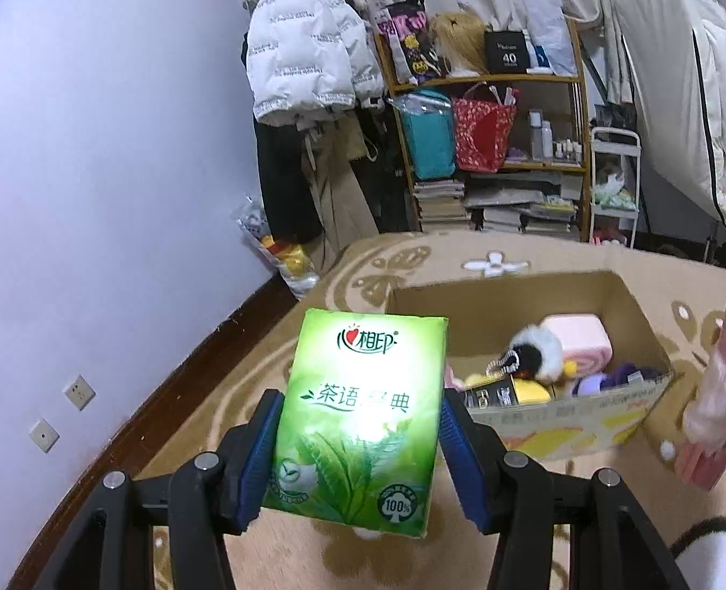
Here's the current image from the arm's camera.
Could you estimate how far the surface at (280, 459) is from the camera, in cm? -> 9.2 centimetres
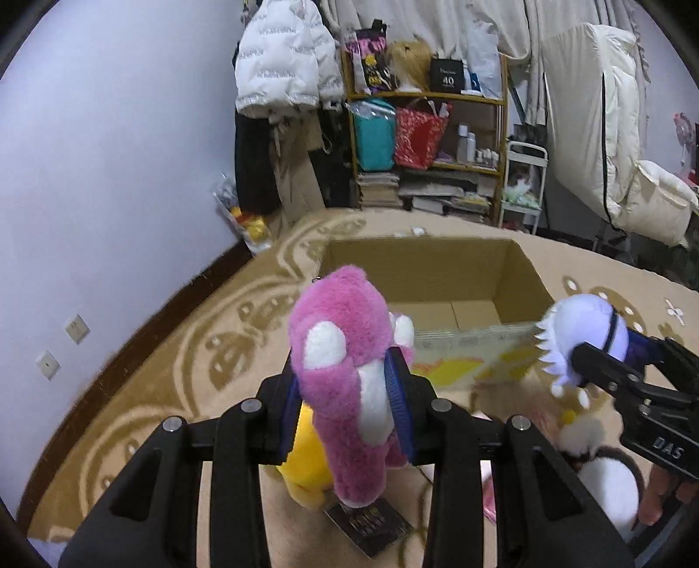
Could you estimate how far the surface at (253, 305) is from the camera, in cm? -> 42.8 centimetres
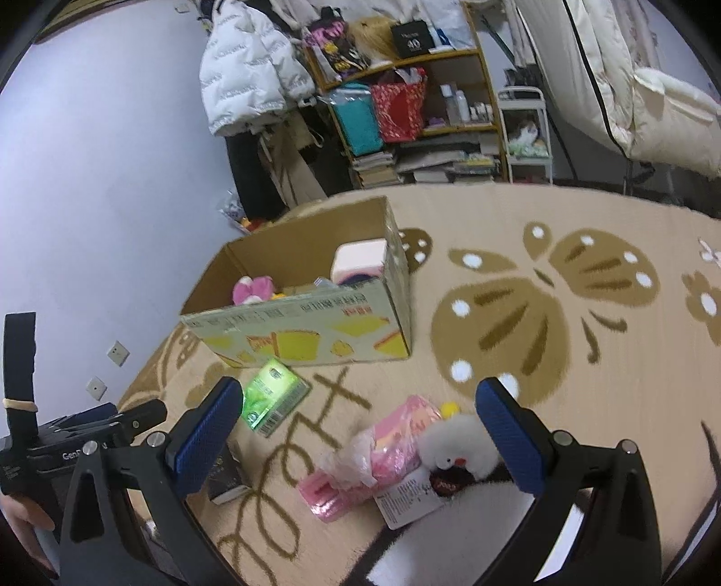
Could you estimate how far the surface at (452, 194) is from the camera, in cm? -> 49.6 centimetres
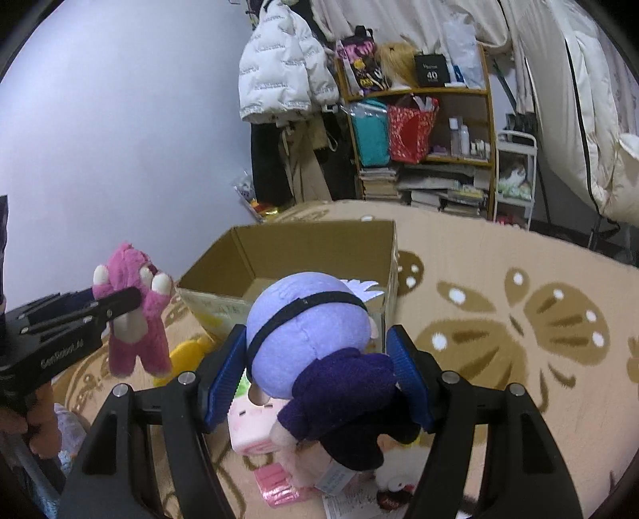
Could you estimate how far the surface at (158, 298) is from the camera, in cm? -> 17.4 centimetres
